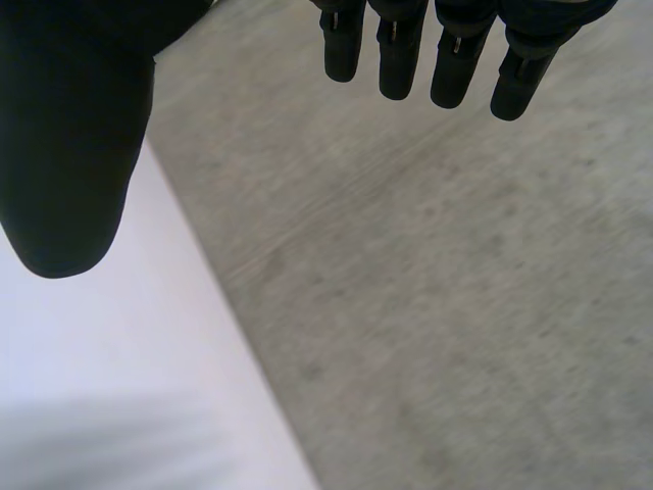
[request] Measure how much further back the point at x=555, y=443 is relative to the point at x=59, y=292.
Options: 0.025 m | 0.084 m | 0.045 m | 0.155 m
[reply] 0.155 m
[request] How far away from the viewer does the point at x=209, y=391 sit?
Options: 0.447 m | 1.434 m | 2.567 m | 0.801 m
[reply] 0.447 m
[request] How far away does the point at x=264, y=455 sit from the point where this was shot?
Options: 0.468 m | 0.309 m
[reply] 0.468 m
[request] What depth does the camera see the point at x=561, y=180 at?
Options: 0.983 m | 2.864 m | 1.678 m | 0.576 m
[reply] 0.576 m
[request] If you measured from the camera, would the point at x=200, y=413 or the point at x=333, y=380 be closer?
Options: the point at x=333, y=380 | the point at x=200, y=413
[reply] the point at x=200, y=413
